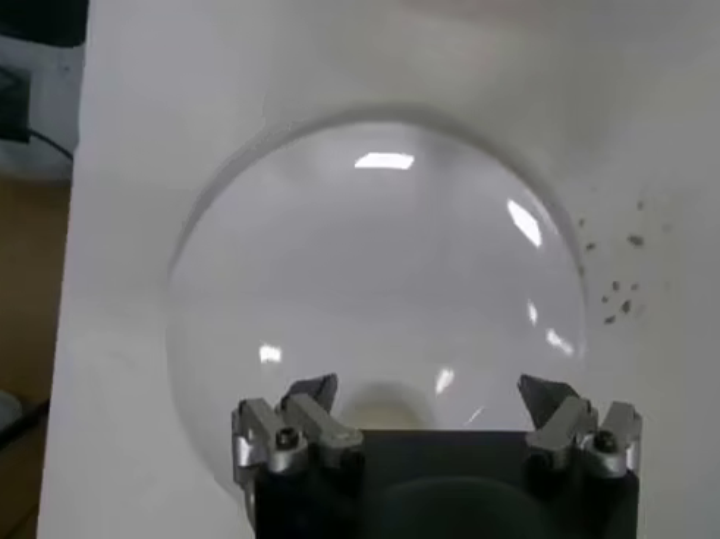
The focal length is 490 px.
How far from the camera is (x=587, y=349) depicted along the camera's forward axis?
375 millimetres

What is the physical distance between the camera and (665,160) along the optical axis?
375 mm

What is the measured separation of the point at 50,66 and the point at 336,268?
772 mm

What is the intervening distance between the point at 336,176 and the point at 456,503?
267mm

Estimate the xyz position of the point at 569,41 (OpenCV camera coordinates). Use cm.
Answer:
(16.7, -18.1, 37.2)

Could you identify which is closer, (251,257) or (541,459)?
(541,459)

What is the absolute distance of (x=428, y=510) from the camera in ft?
0.412

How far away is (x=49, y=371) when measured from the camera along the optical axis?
114.2cm

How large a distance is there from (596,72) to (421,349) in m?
0.262

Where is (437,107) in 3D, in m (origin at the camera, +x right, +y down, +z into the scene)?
(0.061, -0.125, 0.374)

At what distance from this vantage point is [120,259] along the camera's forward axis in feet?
1.224

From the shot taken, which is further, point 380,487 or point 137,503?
point 137,503

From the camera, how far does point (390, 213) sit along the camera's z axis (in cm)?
36.8

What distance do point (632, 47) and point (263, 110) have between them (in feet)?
0.977

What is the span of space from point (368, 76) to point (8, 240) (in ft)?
3.563

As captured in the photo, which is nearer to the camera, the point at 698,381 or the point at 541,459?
the point at 541,459

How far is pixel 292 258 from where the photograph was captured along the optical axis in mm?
368

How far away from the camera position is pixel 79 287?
1.223 ft

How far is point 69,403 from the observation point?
37.4 centimetres

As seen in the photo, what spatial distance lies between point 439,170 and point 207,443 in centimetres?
26.1

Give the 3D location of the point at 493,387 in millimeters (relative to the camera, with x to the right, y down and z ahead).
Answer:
(106, 94, 377)
